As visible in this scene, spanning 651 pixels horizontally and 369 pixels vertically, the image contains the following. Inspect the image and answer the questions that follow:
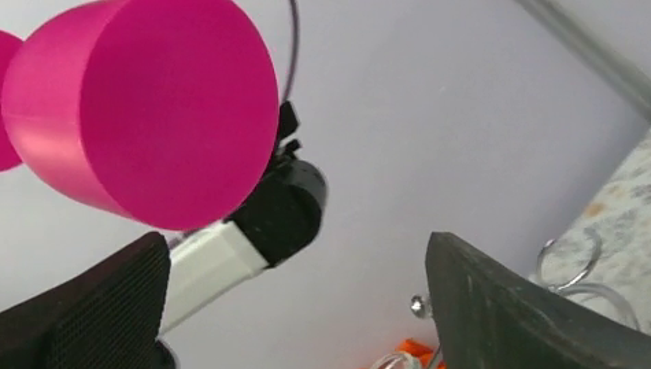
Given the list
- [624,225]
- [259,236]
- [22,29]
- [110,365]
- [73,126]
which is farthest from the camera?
[22,29]

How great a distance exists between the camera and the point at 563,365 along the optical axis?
73 mm

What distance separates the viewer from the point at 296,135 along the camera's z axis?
2.949 ft

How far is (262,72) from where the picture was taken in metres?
0.23

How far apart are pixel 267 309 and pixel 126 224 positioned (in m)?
0.25

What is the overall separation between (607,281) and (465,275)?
702 millimetres

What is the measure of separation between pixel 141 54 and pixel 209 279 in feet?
1.10

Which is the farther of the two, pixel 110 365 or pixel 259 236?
pixel 259 236

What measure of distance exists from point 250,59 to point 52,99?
2.80 inches

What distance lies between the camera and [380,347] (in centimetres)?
93.2

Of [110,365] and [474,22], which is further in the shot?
[474,22]

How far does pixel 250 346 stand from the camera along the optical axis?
0.91 meters

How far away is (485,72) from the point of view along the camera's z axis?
920 mm

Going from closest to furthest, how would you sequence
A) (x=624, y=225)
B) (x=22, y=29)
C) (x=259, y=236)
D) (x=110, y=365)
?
(x=110, y=365) → (x=259, y=236) → (x=624, y=225) → (x=22, y=29)

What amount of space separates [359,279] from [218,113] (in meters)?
0.74

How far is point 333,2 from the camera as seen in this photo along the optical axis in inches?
35.18

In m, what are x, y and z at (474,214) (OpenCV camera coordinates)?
(0.231, 0.046, 0.931)

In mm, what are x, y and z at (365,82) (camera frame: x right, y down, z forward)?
(60, -155, 905)

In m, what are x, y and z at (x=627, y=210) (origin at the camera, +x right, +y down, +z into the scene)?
(0.403, 0.034, 0.807)

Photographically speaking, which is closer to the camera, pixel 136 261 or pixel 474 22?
pixel 136 261

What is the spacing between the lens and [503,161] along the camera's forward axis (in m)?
0.93

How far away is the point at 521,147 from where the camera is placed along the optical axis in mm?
931

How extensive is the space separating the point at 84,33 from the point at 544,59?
86.4cm
